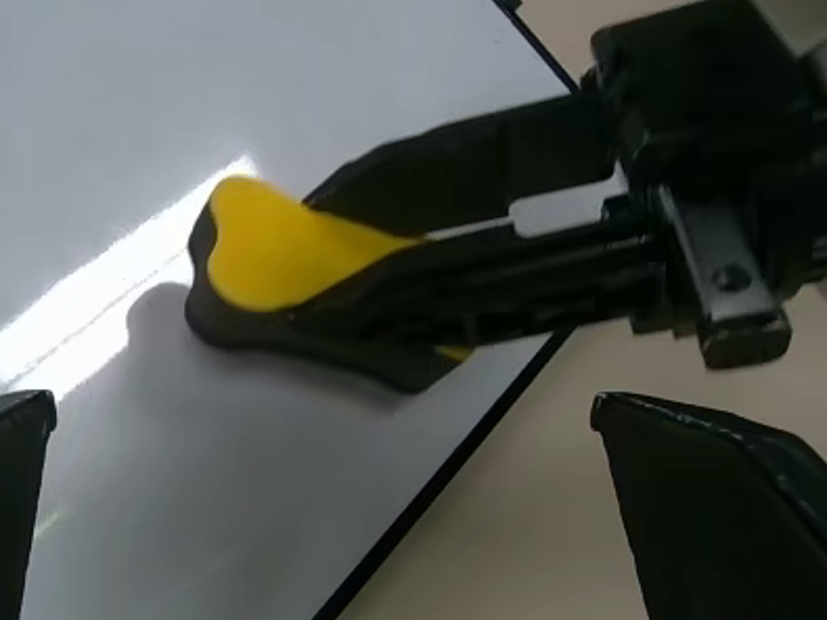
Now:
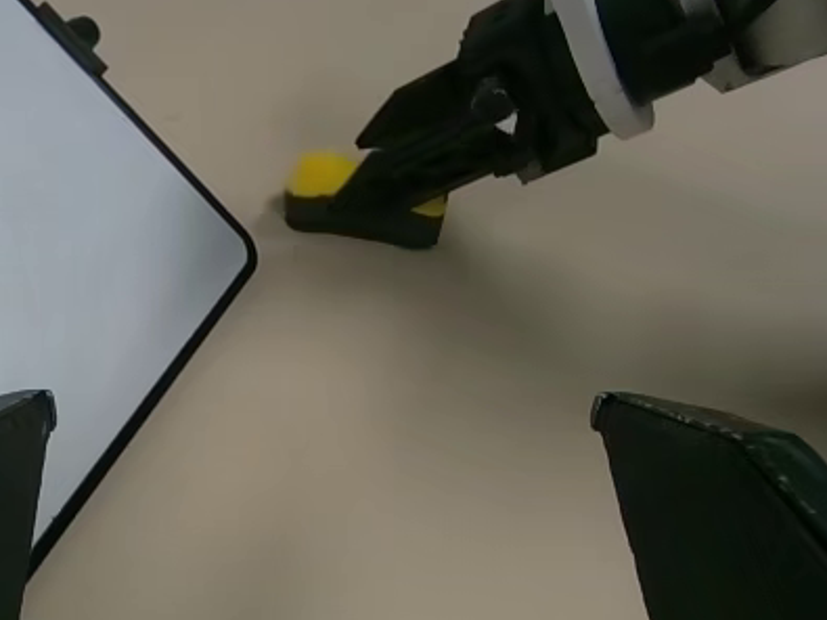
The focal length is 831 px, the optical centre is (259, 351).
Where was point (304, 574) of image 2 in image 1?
hidden
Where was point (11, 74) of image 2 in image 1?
[428, 11]
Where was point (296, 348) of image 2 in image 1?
hidden
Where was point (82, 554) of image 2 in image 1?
[477, 489]
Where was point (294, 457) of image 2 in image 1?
hidden
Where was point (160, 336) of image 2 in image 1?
hidden
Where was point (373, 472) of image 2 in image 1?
hidden
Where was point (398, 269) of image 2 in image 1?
out of view
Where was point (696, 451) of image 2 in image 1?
on the gripper
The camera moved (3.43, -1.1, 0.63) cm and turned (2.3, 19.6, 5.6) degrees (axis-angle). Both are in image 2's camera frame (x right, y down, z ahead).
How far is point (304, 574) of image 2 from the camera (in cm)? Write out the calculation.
Match in image 1: hidden, so can't triangulate
Depth ≈ 23.9 cm
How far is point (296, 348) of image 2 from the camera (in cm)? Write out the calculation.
Match in image 1: hidden, so can't triangulate
Depth ≈ 30.6 cm
